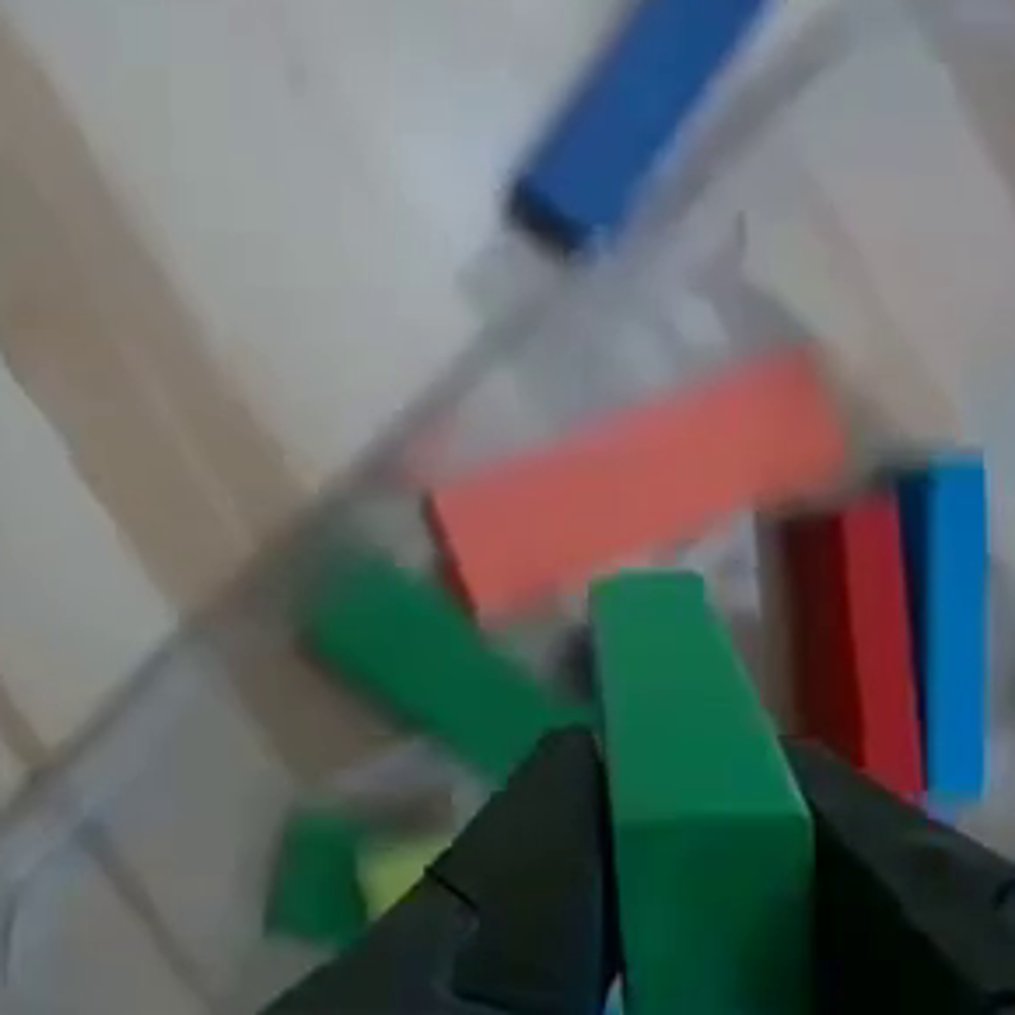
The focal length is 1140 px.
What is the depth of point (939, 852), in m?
0.079
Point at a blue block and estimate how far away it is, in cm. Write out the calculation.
Position in the image: (607, 141)
Edge pixels: (595, 62), (683, 119)
Apparent span = √((683 − 595)² + (119 − 62)²) = 105 px
True span ≈ 2.2 cm
Depth = focal length × true span / apparent span = 1140 × 2.2 / 105 = 23.9 cm
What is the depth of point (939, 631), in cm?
25.0
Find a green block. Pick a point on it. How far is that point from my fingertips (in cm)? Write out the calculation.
Where the fingertips would meet: pixel (693, 782), depth ≈ 10.9 cm
Green block: pixel (708, 806), depth ≈ 8.4 cm
Ahead = object depth − fingertip depth = 8.4 − 10.9 = -2.5 cm
Right of the fingertips ≈ -0.1 cm
Down from the fingertips ≈ -0.2 cm
Distance = √(ahead² + right² + down²) = √((-2.5)² + (-0.1)² + (-0.2)²) = 2.5 cm
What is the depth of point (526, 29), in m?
0.251
